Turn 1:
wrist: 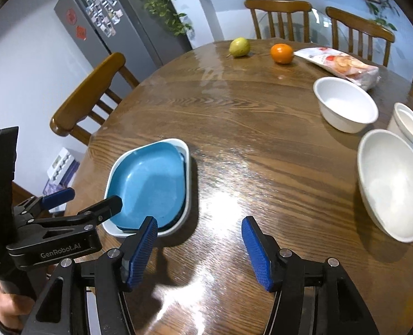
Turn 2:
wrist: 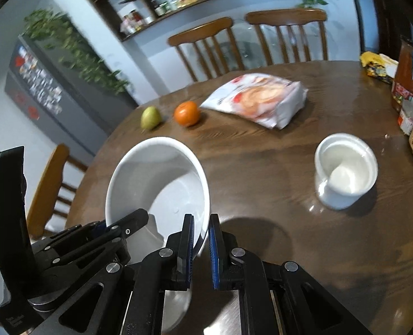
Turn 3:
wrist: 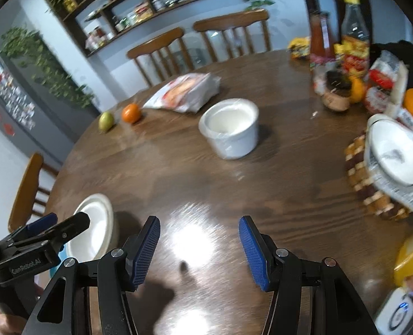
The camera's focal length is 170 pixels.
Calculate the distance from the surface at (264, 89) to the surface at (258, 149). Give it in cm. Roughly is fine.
Taking depth into account, the surface at (264, 89) and the surface at (258, 149) are 18 cm apart.

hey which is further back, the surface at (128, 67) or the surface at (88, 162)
Of the two, the surface at (128, 67) and the surface at (88, 162), the farther is the surface at (128, 67).

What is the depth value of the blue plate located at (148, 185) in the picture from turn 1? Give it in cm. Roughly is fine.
Measured from the camera, the blue plate located at (148, 185) in the picture from turn 1 is 24 cm away.

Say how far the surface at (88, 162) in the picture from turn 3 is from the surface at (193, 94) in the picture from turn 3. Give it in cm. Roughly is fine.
The surface at (88, 162) in the picture from turn 3 and the surface at (193, 94) in the picture from turn 3 sit about 39 cm from each other.

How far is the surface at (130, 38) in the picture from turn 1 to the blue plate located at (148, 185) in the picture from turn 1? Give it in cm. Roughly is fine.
The segment joining the surface at (130, 38) in the picture from turn 1 and the blue plate located at (148, 185) in the picture from turn 1 has a length of 122 cm.

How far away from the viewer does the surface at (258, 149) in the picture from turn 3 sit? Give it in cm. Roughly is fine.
The surface at (258, 149) in the picture from turn 3 appears at a camera distance of 28 cm.

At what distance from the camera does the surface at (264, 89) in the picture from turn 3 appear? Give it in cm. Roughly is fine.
The depth of the surface at (264, 89) in the picture from turn 3 is 36 cm.

